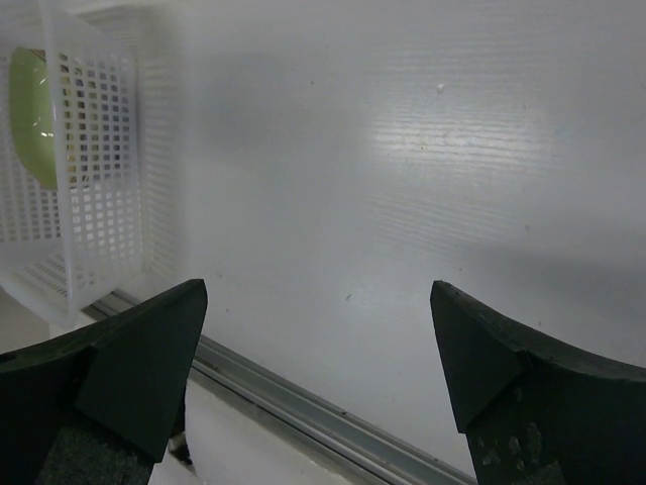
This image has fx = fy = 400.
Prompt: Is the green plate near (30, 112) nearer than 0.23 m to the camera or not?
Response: no

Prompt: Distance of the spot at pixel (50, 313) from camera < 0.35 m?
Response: no

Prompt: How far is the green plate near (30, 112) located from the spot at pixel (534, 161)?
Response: I'd say 0.526 m.

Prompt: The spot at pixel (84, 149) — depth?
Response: I'd estimate 0.401 m.

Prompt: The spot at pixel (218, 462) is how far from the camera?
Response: Close to 0.475 m.

